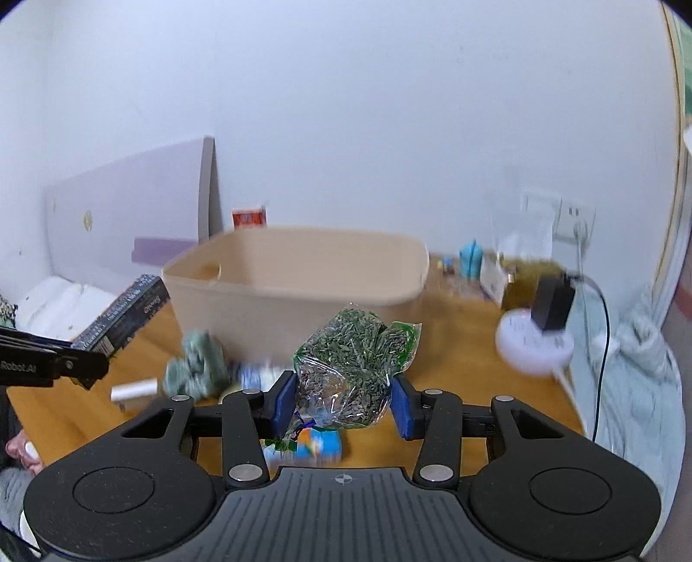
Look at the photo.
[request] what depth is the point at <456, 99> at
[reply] 53.1 centimetres
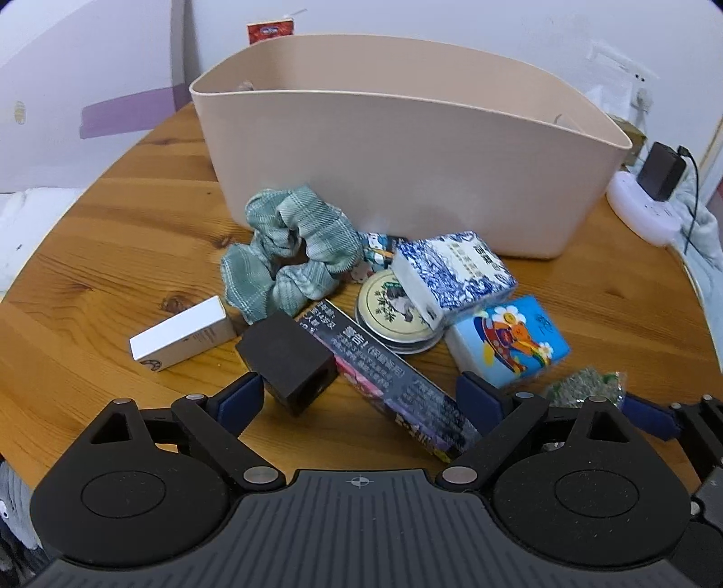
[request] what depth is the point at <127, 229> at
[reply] 25.4 centimetres
